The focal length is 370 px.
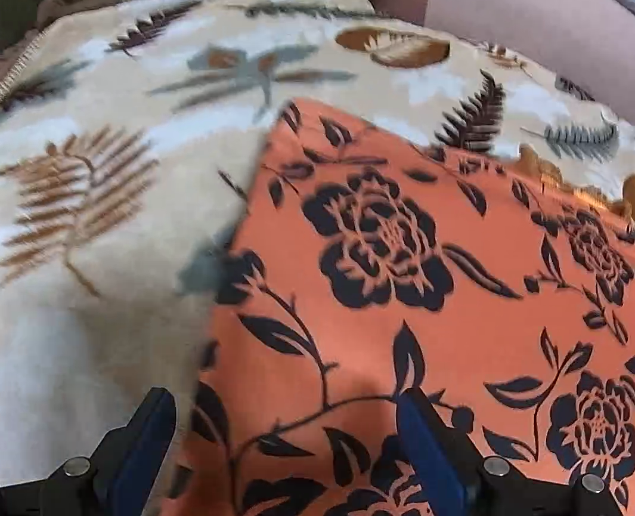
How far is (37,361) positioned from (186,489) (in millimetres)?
100

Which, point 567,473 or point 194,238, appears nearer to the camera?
point 567,473

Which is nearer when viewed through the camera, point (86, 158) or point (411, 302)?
point (411, 302)

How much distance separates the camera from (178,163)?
0.22 meters

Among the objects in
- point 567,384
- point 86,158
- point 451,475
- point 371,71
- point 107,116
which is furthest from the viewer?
point 371,71

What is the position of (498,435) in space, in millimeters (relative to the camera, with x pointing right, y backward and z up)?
(80, -130, -73)

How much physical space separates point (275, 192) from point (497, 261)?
12.3 centimetres

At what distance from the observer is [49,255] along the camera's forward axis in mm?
166

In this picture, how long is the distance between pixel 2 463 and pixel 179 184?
188 millimetres

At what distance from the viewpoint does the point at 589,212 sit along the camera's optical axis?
9.32 inches

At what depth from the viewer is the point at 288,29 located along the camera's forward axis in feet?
1.20

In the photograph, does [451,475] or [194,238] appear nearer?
[451,475]

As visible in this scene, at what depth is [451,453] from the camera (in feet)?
0.25

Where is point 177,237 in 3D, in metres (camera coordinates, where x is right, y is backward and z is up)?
(-0.074, -0.187, 0.012)

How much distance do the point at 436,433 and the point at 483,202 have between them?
0.16 m

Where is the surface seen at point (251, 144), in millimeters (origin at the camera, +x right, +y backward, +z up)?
(-44, -242, 79)

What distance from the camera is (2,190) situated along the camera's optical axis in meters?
0.20

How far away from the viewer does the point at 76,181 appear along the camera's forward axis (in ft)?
0.69

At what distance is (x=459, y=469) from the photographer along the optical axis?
0.07 m

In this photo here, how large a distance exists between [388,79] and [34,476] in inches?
16.00

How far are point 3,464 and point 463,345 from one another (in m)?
0.23

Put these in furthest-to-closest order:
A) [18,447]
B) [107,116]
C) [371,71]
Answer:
[371,71]
[107,116]
[18,447]

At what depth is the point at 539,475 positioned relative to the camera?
0.12 meters
